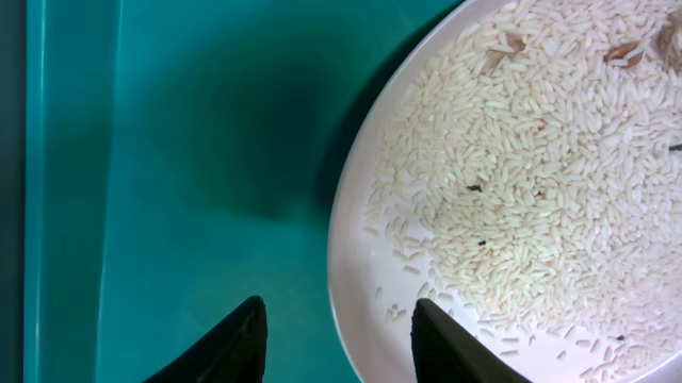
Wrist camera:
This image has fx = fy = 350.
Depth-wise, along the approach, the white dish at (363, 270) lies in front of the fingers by 0.029 meters.
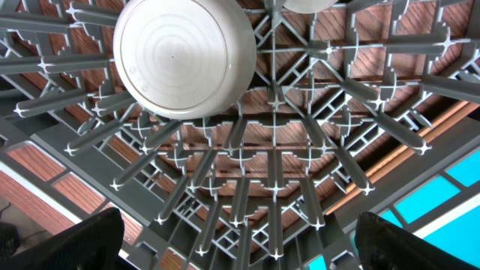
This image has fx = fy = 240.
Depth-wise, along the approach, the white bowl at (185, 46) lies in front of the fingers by 0.113 meters.
